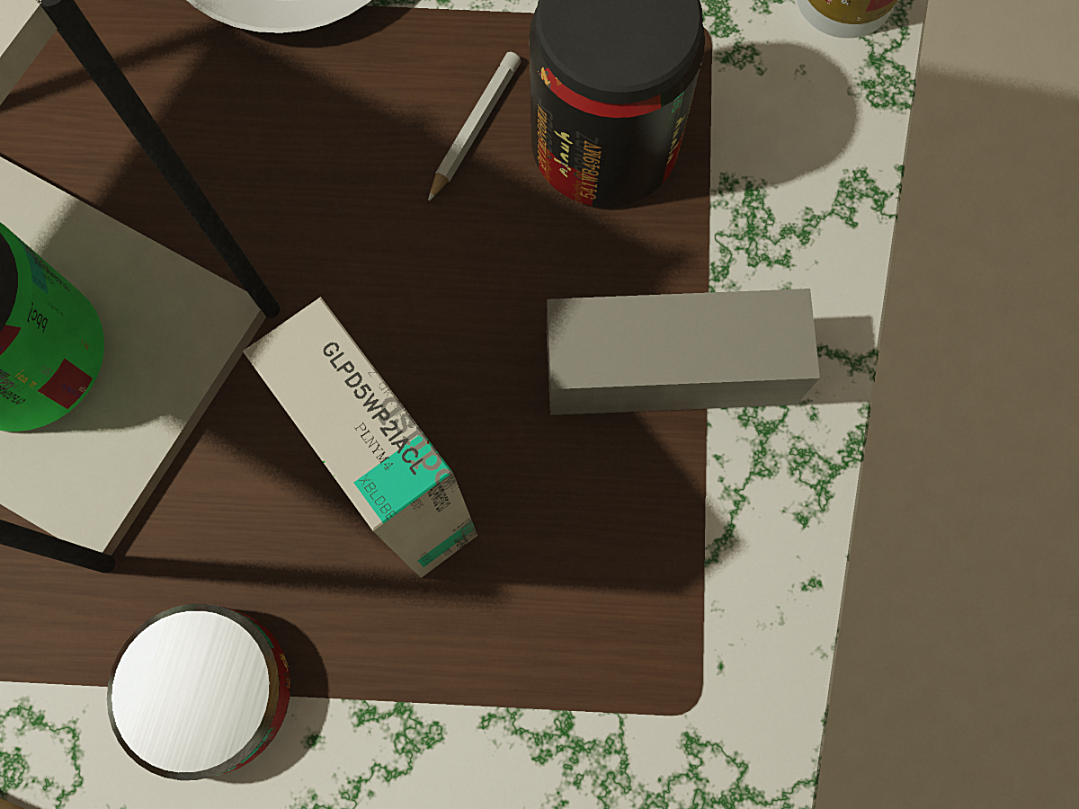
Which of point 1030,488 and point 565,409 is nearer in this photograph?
point 565,409

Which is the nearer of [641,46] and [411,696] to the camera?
[641,46]

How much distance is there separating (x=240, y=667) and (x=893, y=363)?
1.09 metres

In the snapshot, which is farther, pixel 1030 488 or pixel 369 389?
pixel 1030 488

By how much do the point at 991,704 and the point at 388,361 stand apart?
1015 mm

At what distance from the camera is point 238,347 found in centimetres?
63.2

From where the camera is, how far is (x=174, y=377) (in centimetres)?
62.4

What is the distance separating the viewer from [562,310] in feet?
1.93

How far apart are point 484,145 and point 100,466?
0.28 m

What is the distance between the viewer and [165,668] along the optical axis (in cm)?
56.5

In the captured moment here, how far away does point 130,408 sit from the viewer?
2.033 ft

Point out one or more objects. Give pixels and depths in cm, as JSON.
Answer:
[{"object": "pencil", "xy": [475, 122], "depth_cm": 66.6}, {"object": "block", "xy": [681, 351], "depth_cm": 58.4}]

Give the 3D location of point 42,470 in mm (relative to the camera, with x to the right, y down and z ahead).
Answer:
(-265, 35, 611)

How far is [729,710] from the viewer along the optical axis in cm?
59.4

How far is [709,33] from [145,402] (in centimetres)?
39.3

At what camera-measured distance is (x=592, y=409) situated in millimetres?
624

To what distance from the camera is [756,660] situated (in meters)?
0.60

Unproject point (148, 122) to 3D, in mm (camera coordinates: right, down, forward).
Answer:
(-147, -106, 432)
